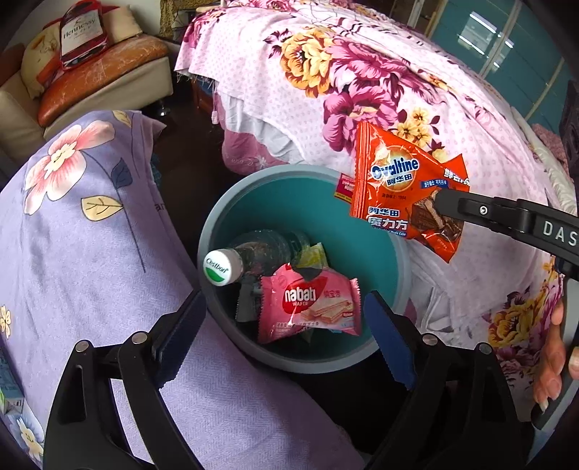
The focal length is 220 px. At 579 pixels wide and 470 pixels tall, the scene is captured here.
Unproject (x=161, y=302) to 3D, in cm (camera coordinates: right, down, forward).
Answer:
(-8.3, 4.6, 13.0)

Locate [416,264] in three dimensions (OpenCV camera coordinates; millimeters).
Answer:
(215, 48, 311)

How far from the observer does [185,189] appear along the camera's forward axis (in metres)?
0.810

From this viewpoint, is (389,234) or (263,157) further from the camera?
(263,157)

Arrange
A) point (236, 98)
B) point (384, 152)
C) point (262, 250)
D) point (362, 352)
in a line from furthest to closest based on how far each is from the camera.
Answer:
point (236, 98)
point (262, 250)
point (362, 352)
point (384, 152)

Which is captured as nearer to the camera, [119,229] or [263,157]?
[119,229]

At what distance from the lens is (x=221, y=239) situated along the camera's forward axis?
9.08 inches

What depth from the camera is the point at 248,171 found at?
1.846 ft

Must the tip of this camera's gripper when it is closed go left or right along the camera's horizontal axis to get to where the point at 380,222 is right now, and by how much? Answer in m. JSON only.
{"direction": "right", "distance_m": 0.064}

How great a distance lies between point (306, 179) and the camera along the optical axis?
0.277 meters

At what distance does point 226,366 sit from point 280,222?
0.789 ft

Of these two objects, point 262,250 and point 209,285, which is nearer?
point 209,285

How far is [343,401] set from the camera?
1.352 ft

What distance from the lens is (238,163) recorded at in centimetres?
54.1

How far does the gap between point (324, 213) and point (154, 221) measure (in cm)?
23.4

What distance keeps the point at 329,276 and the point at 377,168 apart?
0.437 feet

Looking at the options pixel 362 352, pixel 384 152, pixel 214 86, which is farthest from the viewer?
pixel 214 86

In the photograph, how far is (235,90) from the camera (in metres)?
0.367

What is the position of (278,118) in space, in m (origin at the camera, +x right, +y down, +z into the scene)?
(-0.009, -0.209, 0.359)

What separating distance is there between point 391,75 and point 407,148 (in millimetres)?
185

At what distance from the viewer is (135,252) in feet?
0.457

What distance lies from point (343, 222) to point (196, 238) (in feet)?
1.913

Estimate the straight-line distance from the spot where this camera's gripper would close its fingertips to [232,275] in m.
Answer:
0.066

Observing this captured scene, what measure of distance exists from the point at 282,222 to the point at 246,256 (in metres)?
0.142

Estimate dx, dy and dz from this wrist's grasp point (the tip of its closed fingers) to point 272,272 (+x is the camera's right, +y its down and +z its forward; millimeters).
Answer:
(-12, 6, 111)

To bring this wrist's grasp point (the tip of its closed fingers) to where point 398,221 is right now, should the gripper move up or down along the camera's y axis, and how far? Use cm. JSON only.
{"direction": "up", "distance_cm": 4.4}

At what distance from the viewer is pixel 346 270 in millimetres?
372
